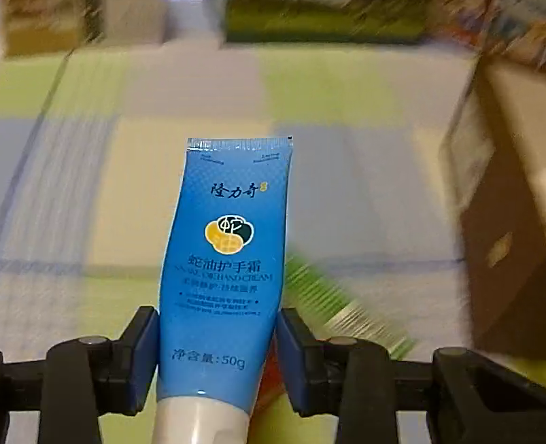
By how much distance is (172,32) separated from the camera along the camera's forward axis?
570mm

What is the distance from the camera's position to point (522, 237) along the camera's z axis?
0.956 ft

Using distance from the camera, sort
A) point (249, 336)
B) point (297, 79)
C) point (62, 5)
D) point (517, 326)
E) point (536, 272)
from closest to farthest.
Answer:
point (249, 336)
point (536, 272)
point (517, 326)
point (62, 5)
point (297, 79)

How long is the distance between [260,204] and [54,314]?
21.0cm

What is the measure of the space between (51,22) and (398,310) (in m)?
0.440

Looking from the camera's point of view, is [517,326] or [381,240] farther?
[381,240]

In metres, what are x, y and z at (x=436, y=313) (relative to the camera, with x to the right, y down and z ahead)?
(0.121, 0.067, 0.357)

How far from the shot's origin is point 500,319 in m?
0.301

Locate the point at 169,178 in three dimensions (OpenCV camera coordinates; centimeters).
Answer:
(-8.4, -3.5, 40.4)

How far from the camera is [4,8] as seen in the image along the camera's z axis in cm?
43.7

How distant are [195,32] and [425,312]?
422 mm

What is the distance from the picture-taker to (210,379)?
0.430 feet

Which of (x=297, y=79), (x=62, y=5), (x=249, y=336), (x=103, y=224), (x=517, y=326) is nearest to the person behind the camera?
(x=249, y=336)

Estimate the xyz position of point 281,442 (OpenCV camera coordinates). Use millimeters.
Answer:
(7, 127, 273)

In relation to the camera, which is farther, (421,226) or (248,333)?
(421,226)

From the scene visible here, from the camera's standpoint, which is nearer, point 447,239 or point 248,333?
point 248,333

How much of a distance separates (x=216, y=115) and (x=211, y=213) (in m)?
0.334

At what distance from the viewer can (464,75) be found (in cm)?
62.7

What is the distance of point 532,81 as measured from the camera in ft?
1.404

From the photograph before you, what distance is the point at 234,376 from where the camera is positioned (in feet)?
0.433

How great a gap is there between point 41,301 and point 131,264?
68 mm

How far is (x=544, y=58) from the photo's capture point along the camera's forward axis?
2.044ft

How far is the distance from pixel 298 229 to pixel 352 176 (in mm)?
87
